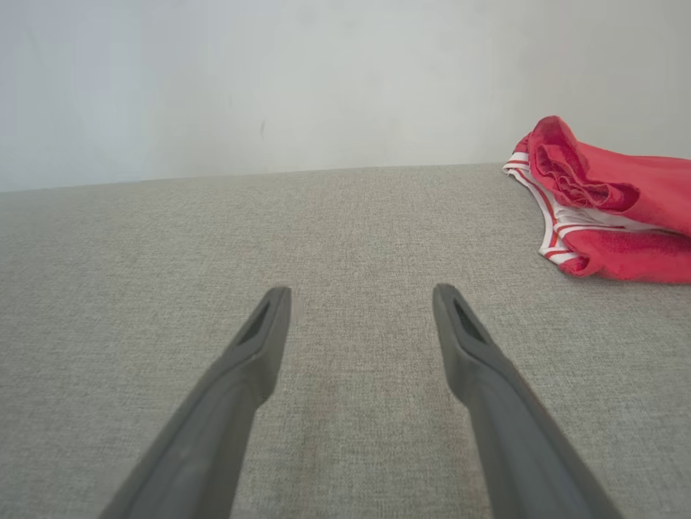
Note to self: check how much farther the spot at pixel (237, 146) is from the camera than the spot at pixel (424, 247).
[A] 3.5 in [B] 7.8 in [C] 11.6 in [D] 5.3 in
[C]
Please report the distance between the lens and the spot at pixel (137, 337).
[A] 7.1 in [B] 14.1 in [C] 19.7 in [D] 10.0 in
[A]
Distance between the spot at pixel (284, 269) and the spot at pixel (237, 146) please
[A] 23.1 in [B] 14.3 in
[B]
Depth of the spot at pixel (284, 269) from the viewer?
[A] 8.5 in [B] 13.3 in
[A]
